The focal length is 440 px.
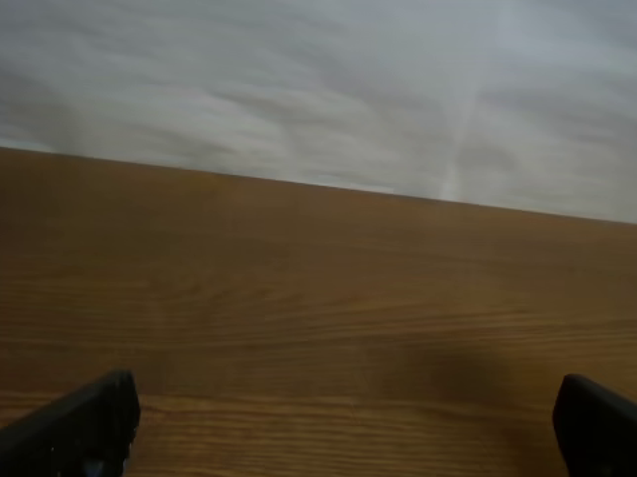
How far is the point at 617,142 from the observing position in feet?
2.083

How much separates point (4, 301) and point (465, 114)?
1.852ft

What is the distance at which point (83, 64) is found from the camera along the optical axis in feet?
1.790

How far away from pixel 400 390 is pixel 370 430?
4.6 centimetres

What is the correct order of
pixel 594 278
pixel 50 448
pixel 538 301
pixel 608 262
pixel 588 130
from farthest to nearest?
pixel 588 130 → pixel 608 262 → pixel 594 278 → pixel 538 301 → pixel 50 448

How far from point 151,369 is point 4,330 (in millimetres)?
114

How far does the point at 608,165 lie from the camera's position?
2.143 ft

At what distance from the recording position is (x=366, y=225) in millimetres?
555

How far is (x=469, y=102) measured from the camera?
0.592 metres

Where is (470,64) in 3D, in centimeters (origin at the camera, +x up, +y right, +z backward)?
(23.2, 20.3, -56.6)

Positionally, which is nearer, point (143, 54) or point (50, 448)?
point (50, 448)

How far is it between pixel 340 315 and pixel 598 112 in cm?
51.3

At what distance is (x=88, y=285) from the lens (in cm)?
38.3

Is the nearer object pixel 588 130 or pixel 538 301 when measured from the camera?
pixel 538 301

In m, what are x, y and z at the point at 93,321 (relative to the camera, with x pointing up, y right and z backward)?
(-0.065, -0.176, -0.347)

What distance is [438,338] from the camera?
38.4 centimetres

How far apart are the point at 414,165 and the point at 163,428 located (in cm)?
49.1

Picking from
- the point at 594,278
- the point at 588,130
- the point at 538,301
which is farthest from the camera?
the point at 588,130

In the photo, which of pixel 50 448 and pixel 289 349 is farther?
pixel 289 349

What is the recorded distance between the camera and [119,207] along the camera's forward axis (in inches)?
19.77

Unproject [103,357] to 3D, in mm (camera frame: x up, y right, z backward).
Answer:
(-85, -153, -317)

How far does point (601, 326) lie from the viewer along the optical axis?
1.425 feet

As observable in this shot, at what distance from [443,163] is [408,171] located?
0.175 ft
